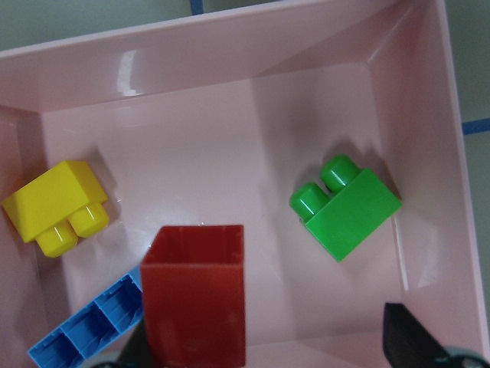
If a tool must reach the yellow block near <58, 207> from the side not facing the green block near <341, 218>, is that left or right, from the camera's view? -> left
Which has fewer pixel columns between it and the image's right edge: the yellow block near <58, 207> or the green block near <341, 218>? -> the green block
